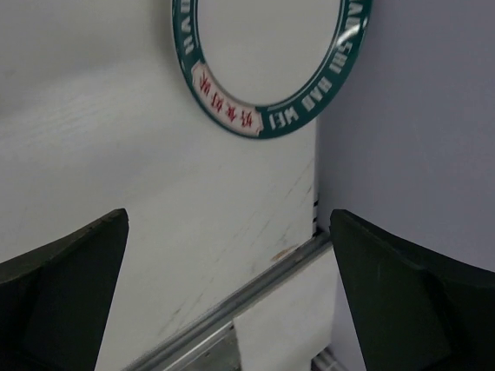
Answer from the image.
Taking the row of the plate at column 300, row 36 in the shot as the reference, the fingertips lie below it.
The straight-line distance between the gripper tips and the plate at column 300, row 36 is 0.217 m.
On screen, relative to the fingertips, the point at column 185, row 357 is lower.
